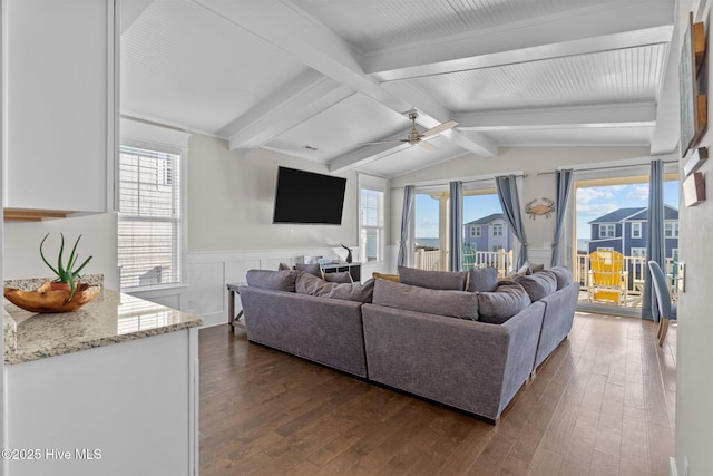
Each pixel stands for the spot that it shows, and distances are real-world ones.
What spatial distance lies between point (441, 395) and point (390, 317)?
630mm

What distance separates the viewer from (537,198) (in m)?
6.21

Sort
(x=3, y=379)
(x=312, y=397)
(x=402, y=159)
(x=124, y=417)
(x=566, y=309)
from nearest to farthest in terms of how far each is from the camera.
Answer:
1. (x=3, y=379)
2. (x=124, y=417)
3. (x=312, y=397)
4. (x=566, y=309)
5. (x=402, y=159)

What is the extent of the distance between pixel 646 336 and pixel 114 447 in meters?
5.32

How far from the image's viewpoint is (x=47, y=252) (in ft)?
8.51

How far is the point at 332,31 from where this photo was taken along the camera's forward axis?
2998mm

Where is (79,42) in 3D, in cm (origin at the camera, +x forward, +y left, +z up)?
(133, 98, 69)

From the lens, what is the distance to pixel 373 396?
2.78 m

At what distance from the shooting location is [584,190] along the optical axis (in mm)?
5969

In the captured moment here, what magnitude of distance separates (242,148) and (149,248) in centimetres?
173

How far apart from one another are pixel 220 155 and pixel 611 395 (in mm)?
4953

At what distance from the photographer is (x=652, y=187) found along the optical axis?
523 cm

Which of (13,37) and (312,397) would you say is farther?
(312,397)

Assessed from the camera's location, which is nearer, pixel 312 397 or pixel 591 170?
pixel 312 397

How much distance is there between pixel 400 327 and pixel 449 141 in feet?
14.6

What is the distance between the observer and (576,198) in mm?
6047

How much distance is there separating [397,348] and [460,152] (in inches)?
203

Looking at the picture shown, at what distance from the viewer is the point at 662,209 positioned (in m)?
5.16

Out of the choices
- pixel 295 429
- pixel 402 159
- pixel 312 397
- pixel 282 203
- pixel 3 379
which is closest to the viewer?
pixel 3 379

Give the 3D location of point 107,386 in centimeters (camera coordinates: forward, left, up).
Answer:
(127, 85, -51)

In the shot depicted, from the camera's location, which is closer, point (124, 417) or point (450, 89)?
point (124, 417)

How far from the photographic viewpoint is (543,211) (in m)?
6.15

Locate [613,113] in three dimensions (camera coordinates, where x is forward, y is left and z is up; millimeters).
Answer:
(4238, -2916, 1417)
